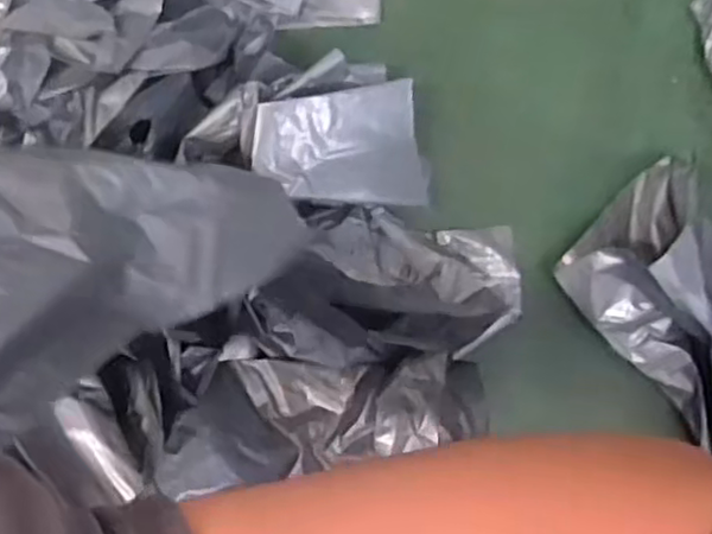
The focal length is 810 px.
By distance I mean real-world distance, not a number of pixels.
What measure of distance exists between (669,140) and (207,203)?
39.3 cm

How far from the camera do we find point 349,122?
1.846 feet

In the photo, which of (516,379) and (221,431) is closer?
(221,431)

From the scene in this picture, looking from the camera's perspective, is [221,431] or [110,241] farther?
[221,431]

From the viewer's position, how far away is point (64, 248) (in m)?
0.33

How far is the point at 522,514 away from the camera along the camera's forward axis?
291 millimetres

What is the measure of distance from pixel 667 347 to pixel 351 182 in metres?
0.26

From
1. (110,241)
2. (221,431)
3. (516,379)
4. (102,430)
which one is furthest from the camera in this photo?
(516,379)

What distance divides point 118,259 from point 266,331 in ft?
0.58

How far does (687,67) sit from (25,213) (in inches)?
20.64

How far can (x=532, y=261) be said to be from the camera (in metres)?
0.65

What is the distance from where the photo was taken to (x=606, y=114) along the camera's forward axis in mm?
657

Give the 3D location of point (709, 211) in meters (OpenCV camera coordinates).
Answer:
(0.273, -0.043, 0.679)

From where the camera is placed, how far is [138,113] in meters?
0.52

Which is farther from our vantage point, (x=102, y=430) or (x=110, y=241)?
(x=102, y=430)

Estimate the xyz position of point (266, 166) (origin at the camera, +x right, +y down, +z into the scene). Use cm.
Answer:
(-6.1, -6.6, 53.0)

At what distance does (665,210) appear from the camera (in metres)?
0.64

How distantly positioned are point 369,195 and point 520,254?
0.14 metres

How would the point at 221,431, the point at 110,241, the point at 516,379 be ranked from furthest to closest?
the point at 516,379, the point at 221,431, the point at 110,241

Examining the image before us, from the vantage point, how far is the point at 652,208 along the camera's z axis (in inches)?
25.38

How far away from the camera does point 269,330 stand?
54.2 centimetres

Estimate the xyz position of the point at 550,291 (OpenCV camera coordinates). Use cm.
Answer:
(14.3, 1.9, 64.1)

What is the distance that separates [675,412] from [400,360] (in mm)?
232
